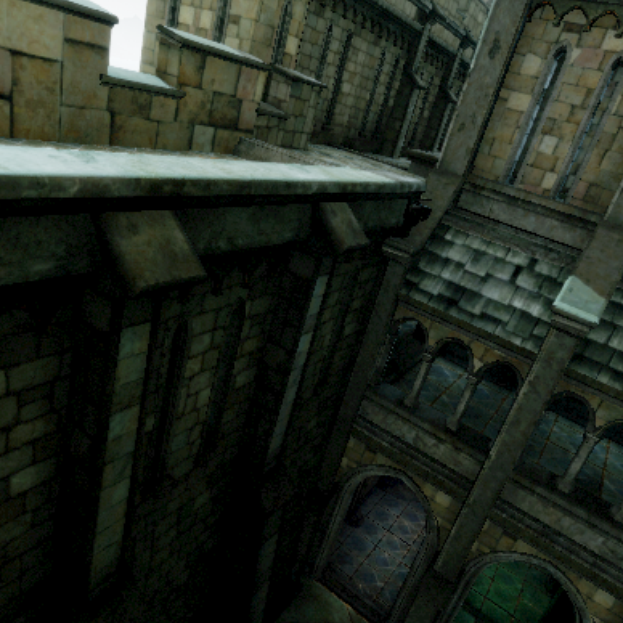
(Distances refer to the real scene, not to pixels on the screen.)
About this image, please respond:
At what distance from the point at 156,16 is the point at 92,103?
650 centimetres

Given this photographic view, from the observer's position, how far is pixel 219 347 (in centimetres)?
667

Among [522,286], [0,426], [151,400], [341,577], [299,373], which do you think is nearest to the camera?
[0,426]

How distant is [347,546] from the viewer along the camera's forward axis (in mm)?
14949

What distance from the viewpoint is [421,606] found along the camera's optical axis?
1084 centimetres

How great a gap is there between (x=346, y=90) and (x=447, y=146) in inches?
236

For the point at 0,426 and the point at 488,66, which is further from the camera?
the point at 488,66

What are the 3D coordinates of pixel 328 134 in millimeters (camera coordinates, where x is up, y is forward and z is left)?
(5222, 15231, -497)

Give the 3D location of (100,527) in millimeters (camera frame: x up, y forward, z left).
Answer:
(-2295, 5400, 2242)

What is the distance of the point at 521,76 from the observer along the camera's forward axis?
953 centimetres

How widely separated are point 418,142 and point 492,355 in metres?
13.5

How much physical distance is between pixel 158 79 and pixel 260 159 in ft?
7.66

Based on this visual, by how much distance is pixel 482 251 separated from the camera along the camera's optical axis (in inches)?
394

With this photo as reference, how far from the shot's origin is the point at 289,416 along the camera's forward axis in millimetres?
8330

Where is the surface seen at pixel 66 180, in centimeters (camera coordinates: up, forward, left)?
(91, 359, 171)

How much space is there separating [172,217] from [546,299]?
23.8ft

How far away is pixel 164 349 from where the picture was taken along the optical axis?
228 inches

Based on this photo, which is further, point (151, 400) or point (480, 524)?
point (480, 524)

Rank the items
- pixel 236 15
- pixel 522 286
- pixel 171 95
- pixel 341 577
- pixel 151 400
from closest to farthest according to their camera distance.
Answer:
pixel 151 400 < pixel 171 95 < pixel 522 286 < pixel 236 15 < pixel 341 577

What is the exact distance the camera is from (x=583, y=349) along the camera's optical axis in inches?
344

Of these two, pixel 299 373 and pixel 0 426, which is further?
pixel 299 373

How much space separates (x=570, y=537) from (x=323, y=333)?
5.88 meters

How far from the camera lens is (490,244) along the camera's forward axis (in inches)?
395
